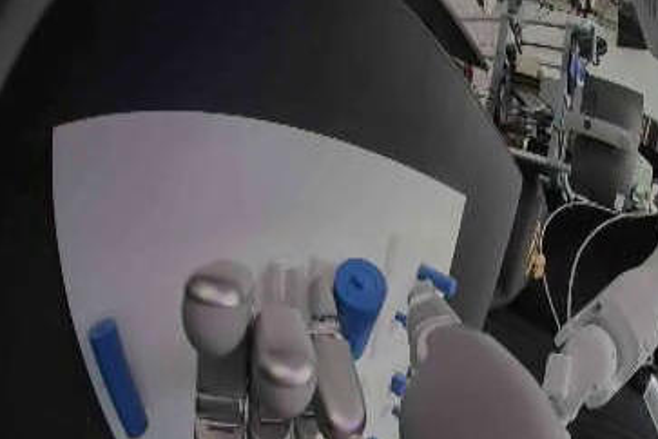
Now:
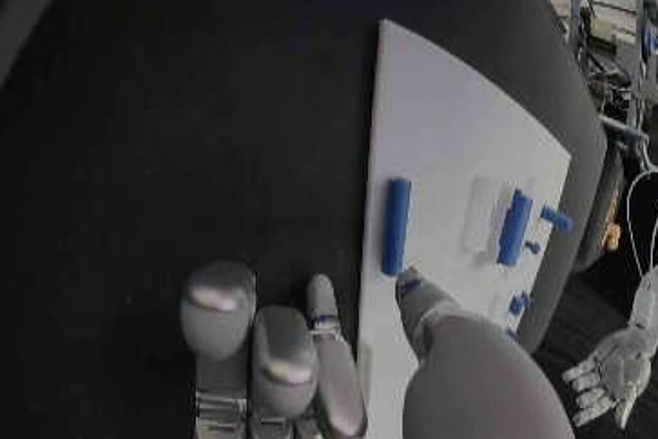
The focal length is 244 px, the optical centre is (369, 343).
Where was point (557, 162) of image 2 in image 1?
[448, 211]
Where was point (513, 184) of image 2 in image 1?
[354, 259]
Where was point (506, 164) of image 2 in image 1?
[332, 237]
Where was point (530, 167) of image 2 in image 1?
[387, 229]
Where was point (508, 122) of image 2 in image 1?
[326, 179]
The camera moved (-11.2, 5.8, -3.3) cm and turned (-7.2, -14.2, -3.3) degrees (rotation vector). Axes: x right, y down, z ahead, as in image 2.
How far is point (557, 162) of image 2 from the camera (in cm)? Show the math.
In image 1: (448, 211)
Lens distortion: too large to triangulate
Depth by eye ≈ 24.8 cm
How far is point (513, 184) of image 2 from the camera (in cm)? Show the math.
In image 1: (354, 259)
Lens distortion: too large to triangulate
Depth by eye ≈ 20.6 cm
